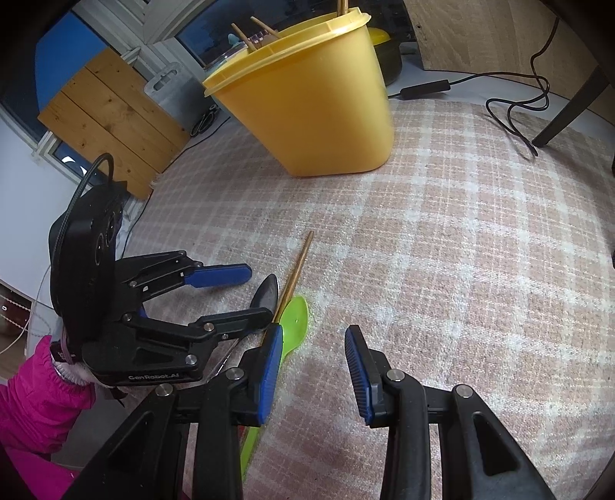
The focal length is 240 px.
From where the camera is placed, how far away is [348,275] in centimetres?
17.5

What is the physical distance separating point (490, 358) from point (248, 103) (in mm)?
249

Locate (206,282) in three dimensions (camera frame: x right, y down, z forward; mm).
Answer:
(-90, 13, 193)

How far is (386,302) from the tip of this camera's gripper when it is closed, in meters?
0.06

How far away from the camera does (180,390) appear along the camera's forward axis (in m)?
0.07

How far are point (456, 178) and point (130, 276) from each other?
0.913ft

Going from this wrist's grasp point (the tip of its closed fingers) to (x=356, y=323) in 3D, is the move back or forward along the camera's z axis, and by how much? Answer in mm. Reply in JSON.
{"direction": "forward", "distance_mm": 29}

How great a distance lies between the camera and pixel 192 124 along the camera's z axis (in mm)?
550

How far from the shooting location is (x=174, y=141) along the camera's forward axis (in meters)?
0.52

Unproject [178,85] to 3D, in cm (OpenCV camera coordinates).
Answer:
(-38.4, -53.3, 46.0)

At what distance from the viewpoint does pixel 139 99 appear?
385 mm

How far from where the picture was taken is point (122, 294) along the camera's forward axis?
0.429 ft

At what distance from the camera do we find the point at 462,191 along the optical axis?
0.519 feet

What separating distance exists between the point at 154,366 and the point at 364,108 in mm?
219

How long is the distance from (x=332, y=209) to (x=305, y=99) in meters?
0.10

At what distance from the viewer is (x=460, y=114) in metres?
0.19

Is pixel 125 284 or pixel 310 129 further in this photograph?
pixel 310 129

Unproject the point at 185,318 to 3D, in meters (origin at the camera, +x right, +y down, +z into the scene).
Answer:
(-0.140, 0.057, 0.238)

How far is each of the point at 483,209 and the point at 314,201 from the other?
0.15 meters

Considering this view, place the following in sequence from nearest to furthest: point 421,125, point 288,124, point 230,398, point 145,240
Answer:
1. point 230,398
2. point 288,124
3. point 421,125
4. point 145,240

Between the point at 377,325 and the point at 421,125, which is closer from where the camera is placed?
the point at 377,325

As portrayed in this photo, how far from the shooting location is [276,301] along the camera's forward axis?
0.18 metres

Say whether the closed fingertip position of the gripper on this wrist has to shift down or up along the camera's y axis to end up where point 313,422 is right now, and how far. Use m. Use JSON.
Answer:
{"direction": "down", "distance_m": 0.072}

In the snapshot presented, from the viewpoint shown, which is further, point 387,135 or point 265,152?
point 265,152

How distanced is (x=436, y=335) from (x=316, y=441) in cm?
10.9

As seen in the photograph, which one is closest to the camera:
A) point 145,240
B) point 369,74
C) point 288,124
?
point 369,74

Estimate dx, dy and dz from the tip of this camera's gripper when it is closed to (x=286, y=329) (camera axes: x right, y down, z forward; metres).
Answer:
(-0.018, 0.010, 0.042)
